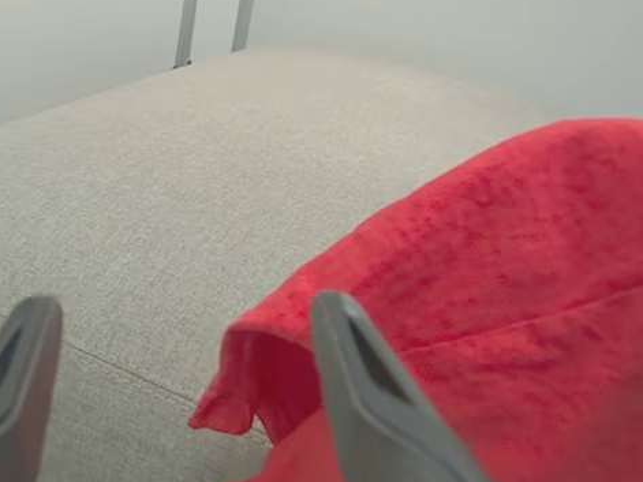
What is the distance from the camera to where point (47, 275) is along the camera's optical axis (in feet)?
1.24

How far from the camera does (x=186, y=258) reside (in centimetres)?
40.7

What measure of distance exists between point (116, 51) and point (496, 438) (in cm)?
119.6

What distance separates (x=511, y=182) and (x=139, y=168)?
0.35 metres

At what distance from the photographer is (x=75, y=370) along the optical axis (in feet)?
1.12

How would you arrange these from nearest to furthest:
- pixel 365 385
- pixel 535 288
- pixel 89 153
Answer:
pixel 365 385
pixel 535 288
pixel 89 153

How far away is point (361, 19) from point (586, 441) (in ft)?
4.15

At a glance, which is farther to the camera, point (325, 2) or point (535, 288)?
point (325, 2)

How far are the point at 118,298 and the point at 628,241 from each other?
0.27 meters

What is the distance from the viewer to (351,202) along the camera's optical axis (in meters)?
0.53

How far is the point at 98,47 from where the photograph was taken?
1.17m

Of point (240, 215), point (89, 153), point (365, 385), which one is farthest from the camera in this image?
point (89, 153)

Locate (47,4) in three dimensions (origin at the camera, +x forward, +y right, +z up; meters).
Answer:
(1.002, -0.427, 0.373)

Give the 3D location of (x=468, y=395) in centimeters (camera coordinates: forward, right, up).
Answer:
(20.2, 4.3, -4.5)

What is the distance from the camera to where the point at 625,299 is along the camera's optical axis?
19.2 centimetres

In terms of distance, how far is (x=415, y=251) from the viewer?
218 mm

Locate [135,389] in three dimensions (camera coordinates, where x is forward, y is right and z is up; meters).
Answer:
(0.337, -0.096, -0.078)

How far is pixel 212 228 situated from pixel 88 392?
147 mm

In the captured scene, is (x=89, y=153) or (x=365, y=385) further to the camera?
(x=89, y=153)

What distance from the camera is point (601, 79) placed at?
48.93 inches

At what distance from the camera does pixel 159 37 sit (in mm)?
1368

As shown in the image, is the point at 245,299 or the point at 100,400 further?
the point at 245,299

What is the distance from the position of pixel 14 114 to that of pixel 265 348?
0.92 m
